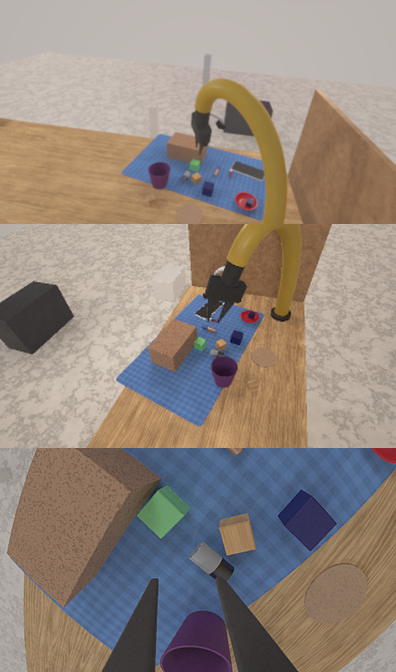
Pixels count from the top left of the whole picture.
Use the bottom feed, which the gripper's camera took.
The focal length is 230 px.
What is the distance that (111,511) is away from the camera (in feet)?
0.600

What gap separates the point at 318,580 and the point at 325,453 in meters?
0.156

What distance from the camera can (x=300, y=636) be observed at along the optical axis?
325 mm

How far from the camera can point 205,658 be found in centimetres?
32.2

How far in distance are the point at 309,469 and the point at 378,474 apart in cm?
9.5

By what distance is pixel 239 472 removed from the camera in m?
0.236

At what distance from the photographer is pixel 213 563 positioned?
26.1 centimetres

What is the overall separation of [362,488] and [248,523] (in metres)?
0.153

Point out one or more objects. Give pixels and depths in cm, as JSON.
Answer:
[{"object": "block", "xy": [163, 511], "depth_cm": 22.9}, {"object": "cup", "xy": [197, 660], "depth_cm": 32.0}, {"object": "battery", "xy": [211, 562], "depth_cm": 26.1}, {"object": "cube", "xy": [237, 534], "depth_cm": 23.4}, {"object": "box", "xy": [75, 508], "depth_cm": 18.6}]

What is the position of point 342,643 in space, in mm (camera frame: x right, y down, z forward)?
(245, 141, 322)

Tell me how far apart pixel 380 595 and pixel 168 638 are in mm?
343

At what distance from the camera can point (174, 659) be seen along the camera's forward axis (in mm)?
300

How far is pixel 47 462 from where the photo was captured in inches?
6.64

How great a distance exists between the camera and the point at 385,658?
1297 mm

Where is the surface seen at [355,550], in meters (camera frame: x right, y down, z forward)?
(0.205, -0.009, 0.255)
